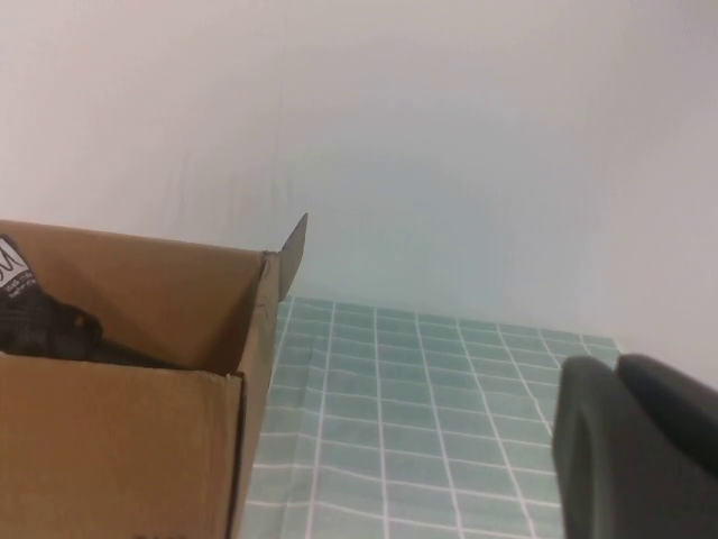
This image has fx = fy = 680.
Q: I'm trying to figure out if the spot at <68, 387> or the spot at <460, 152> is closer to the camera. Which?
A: The spot at <68, 387>.
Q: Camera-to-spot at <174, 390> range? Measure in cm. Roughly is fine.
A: The depth is 30 centimeters.
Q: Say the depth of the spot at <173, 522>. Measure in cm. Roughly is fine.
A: Roughly 33 centimeters from the viewpoint.
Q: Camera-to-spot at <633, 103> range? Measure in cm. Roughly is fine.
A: Maybe 68 centimeters.
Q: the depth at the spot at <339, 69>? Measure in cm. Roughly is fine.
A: Estimated at 65 centimeters.
